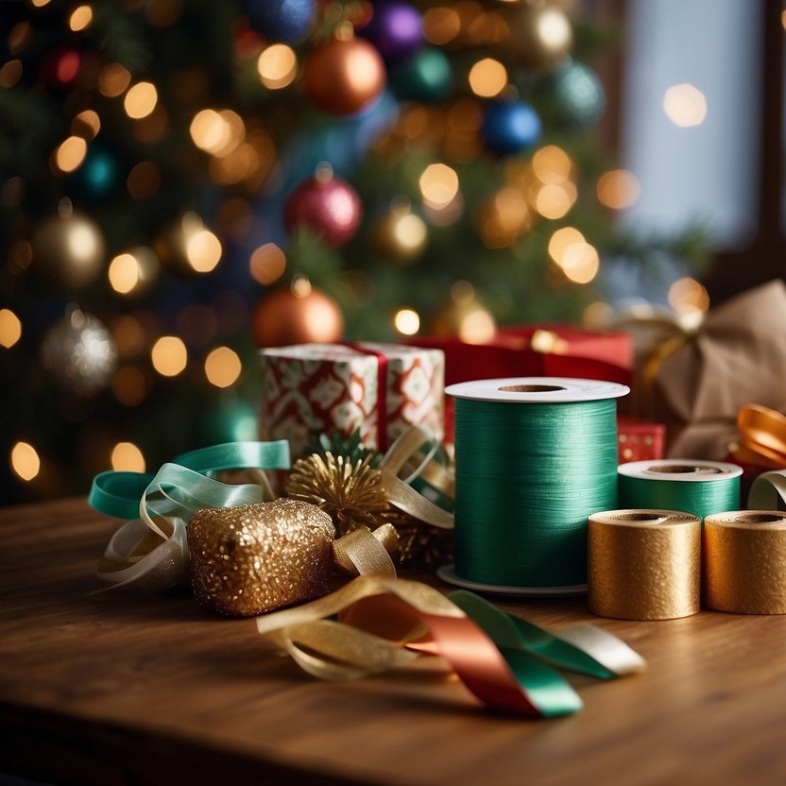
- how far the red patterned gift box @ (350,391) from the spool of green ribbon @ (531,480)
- 0.18 m
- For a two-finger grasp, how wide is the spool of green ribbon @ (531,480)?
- 0.10 m
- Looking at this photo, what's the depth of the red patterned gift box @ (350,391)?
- 1.31 m
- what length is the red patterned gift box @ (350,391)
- 0.12 m
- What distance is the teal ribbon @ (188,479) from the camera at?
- 1.25 m
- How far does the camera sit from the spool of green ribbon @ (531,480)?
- 1.19 m
